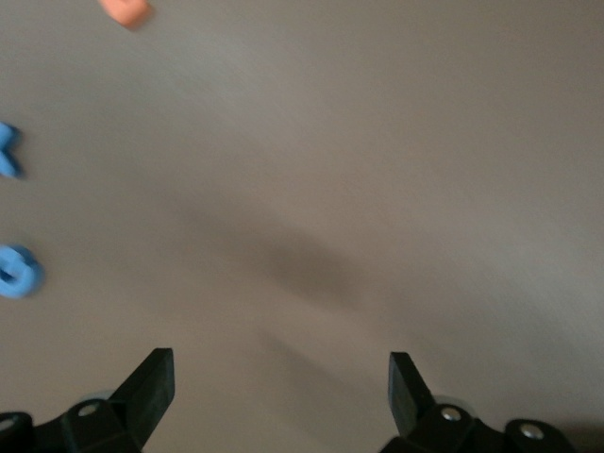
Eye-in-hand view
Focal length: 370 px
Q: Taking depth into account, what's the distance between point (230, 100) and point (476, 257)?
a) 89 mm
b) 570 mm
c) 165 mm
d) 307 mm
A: c
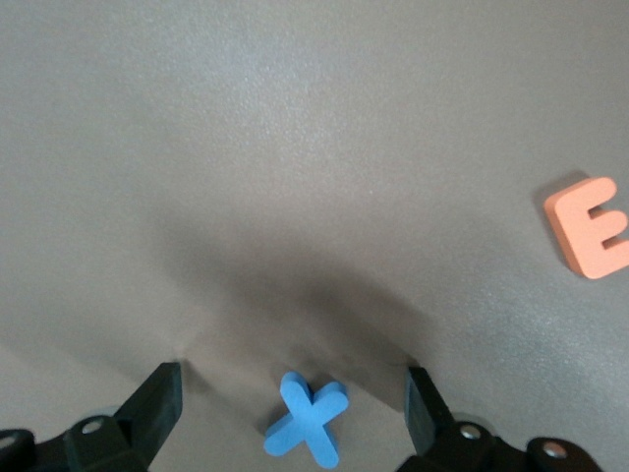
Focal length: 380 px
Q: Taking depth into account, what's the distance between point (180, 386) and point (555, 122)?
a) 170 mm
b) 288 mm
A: a
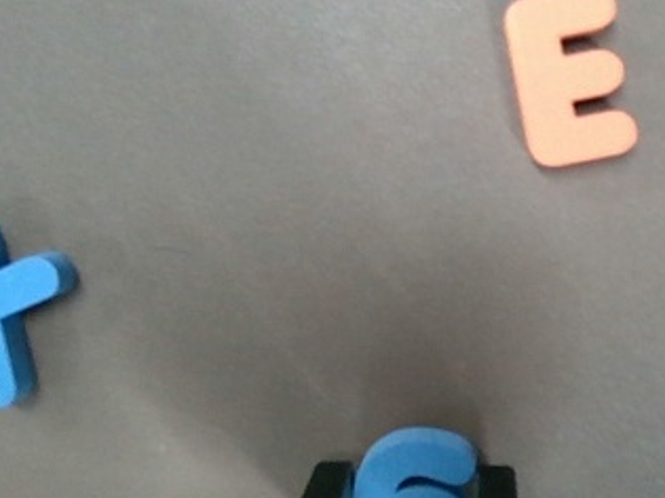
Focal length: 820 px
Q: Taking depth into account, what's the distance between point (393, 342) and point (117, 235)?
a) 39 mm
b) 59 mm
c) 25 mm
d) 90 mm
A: b
